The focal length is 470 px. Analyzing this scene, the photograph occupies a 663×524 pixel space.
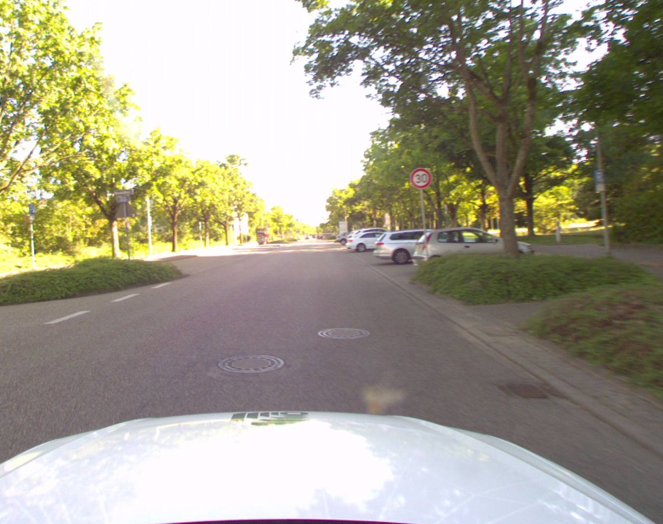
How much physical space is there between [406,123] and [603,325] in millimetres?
9822

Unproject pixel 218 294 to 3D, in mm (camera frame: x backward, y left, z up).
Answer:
(-12155, 3072, -847)

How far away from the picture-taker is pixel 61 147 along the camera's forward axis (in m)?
19.4

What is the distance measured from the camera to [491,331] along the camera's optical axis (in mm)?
7359

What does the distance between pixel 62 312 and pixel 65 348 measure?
430cm

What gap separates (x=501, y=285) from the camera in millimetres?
9911

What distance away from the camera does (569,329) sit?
19.9 feet

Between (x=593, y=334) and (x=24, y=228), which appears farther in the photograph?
(x=24, y=228)

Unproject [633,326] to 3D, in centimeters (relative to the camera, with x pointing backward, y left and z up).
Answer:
(-503, -281, -59)

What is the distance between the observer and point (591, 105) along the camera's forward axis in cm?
1351

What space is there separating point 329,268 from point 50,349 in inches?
572

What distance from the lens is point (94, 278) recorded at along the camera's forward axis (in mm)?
13952

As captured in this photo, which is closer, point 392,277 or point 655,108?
point 655,108

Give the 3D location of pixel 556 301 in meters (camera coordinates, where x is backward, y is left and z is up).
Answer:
(-6.73, -2.86, -0.48)

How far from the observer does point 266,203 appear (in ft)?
246

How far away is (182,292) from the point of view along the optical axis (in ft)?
42.4

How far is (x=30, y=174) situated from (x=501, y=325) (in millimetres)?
21748

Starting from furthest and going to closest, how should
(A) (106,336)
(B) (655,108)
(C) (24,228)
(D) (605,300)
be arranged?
(C) (24,228) → (B) (655,108) → (A) (106,336) → (D) (605,300)

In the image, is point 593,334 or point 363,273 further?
point 363,273

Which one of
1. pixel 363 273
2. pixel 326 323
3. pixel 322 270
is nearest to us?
pixel 326 323

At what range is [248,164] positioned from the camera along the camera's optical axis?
161 feet

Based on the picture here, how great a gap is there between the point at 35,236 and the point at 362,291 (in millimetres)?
23544

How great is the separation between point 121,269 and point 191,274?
4.14m
